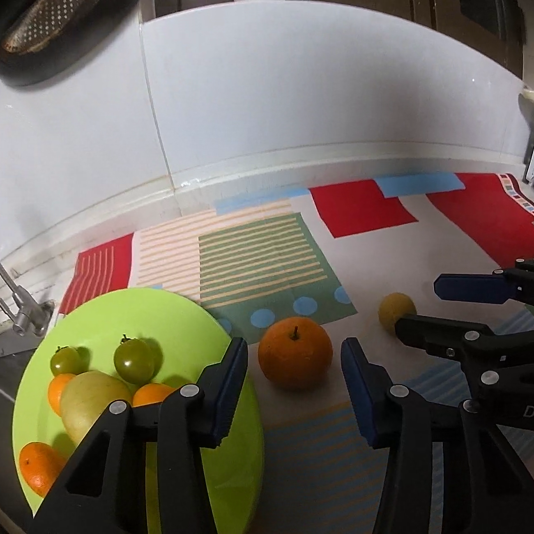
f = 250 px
Prompt: If the wrist camera were aimed at the small fruit at (133,358), which way should it pan to aim at the orange at (295,351), right or left? Answer in JSON.
Response: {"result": "right"}

Prompt: From the camera's view, which side of the pale yellow-green fruit at (396,304) should you push, right or left, to slide it toward the orange at (295,351)? Answer in JSON.
Response: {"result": "right"}

Prompt: In a list sorted by increasing x-coordinate, would an object exactly at the image centre come after or before the pale yellow-green fruit at (396,304)? Answer in JSON.
Response: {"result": "before"}

